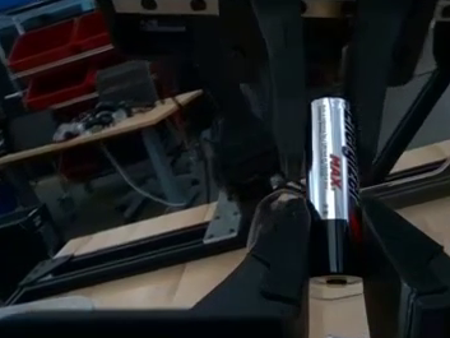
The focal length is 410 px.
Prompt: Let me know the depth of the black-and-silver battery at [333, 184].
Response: 10.5 cm.

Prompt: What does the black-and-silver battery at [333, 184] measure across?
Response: 1.3 cm.

